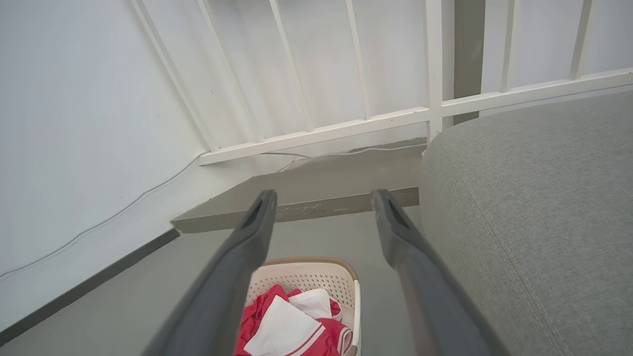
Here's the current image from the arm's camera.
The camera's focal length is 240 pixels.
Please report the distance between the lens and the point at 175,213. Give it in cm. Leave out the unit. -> 93.0
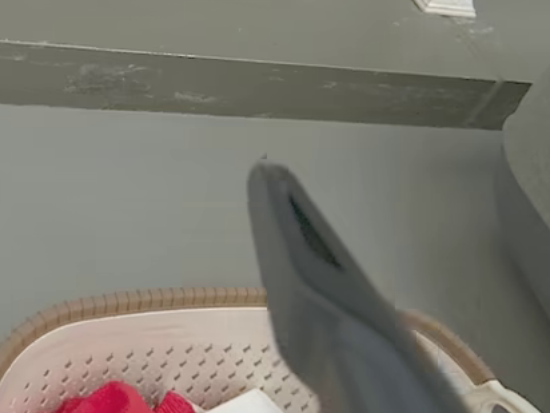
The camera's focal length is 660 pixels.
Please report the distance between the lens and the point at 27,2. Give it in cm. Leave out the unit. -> 57.7
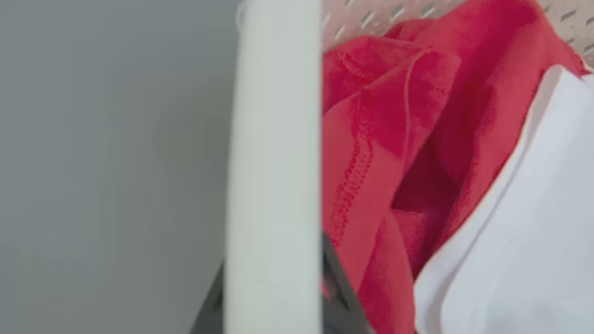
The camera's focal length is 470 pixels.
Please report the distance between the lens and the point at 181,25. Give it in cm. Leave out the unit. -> 20.9
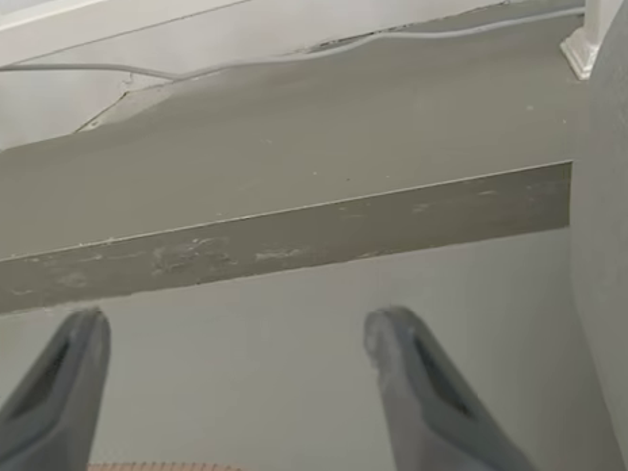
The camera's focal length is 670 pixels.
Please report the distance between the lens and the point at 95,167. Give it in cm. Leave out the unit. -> 76.0
